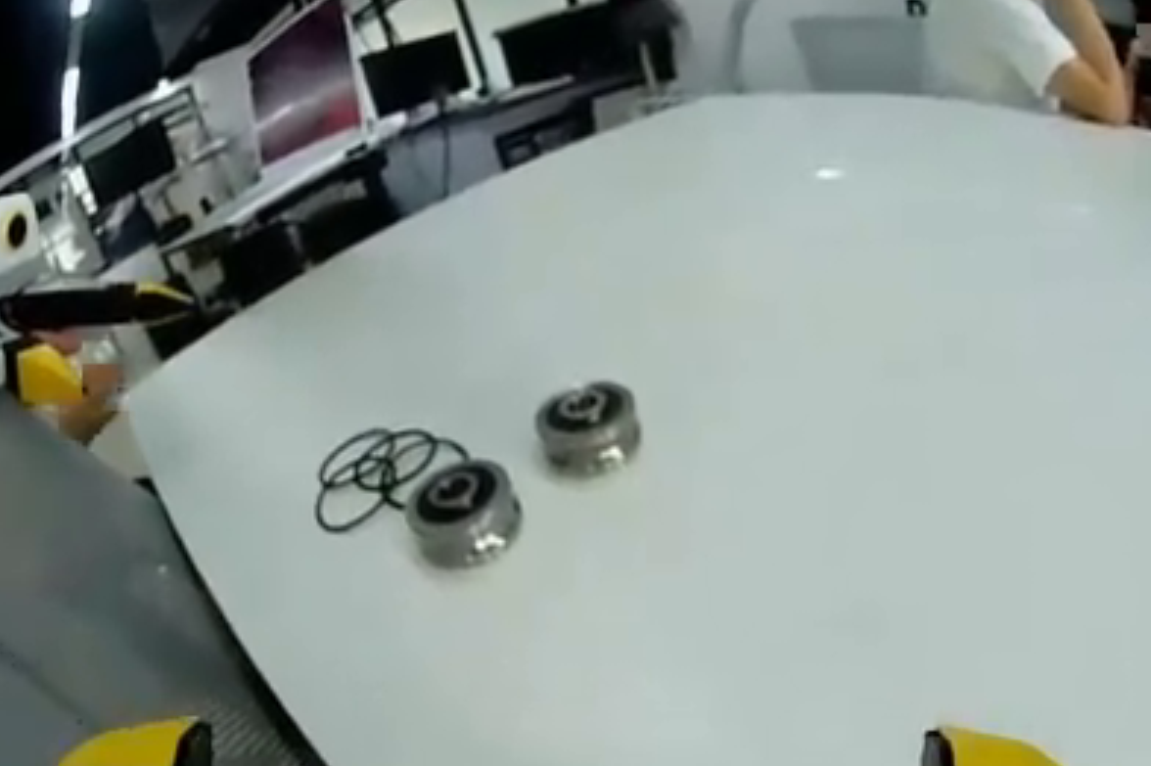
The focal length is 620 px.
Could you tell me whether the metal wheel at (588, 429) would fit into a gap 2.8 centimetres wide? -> No.
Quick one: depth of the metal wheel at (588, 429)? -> 239 millimetres.
